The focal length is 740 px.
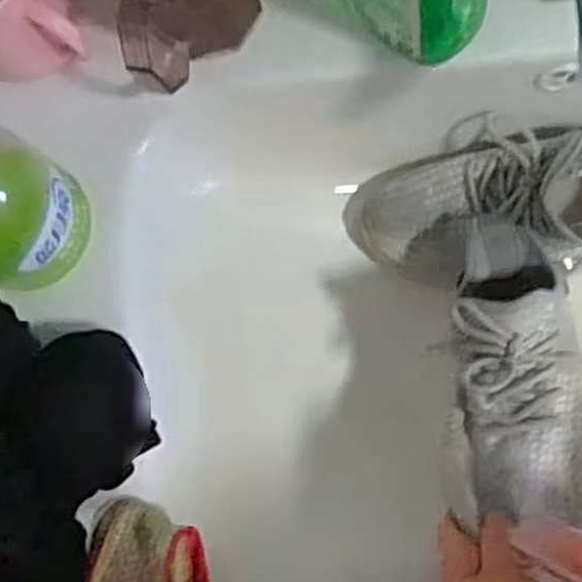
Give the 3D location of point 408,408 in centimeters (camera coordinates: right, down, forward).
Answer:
(8.8, 8.8, 53.9)

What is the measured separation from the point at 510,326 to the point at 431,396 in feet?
0.436

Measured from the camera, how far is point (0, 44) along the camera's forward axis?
45.3 cm

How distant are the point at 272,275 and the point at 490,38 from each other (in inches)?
8.98

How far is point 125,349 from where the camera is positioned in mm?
459

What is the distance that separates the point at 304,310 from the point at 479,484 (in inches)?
7.80

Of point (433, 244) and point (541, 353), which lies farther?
point (433, 244)

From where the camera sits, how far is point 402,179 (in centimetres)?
54.0

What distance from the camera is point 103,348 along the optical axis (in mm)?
451

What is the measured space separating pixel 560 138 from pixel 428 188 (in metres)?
0.099

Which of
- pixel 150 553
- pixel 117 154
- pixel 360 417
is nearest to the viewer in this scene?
pixel 150 553

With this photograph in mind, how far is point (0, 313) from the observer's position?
423 millimetres

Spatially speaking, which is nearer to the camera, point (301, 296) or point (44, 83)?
point (44, 83)

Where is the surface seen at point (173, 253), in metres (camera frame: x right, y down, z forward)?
(-0.076, -0.023, 0.504)

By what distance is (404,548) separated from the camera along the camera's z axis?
19.67 inches

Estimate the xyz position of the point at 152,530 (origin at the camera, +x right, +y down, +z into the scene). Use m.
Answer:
(-0.078, 0.137, 0.425)

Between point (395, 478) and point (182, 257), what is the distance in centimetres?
21.5

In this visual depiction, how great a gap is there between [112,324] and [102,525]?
0.123 meters

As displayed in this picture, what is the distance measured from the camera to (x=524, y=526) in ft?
1.239

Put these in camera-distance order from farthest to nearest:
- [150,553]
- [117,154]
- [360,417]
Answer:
[360,417]
[117,154]
[150,553]

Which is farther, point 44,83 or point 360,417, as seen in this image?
point 360,417

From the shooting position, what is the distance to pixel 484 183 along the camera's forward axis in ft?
1.709

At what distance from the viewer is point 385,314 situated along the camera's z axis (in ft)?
1.838
